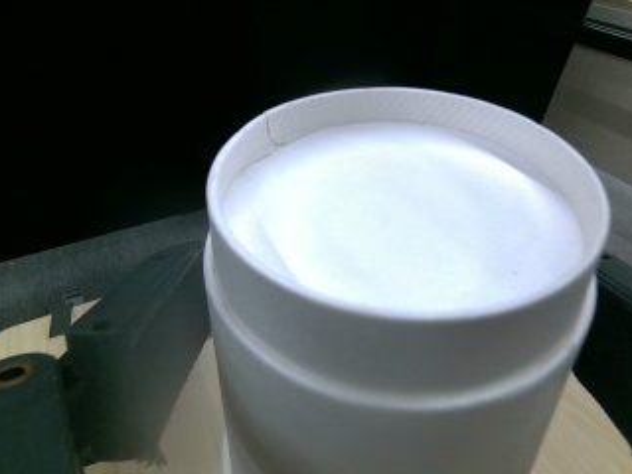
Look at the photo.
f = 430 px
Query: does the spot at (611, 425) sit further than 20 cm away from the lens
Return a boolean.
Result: True
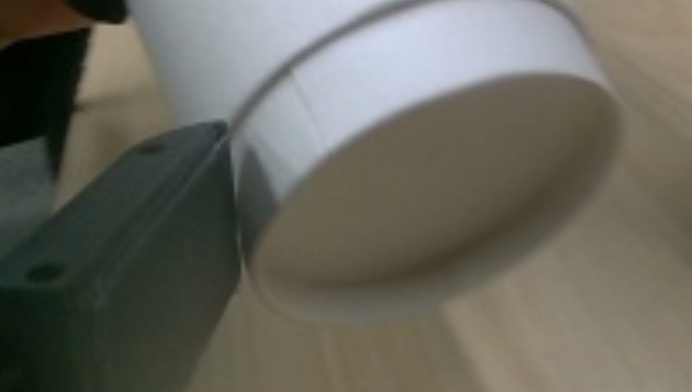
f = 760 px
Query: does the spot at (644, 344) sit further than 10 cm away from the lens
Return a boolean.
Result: True
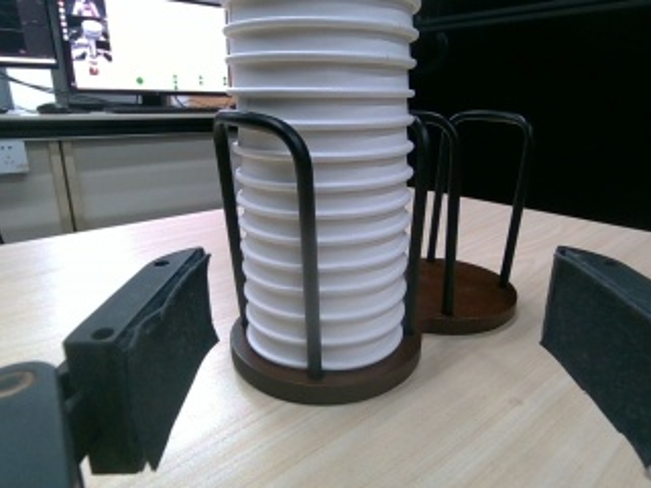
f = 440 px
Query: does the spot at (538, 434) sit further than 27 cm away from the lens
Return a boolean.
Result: False
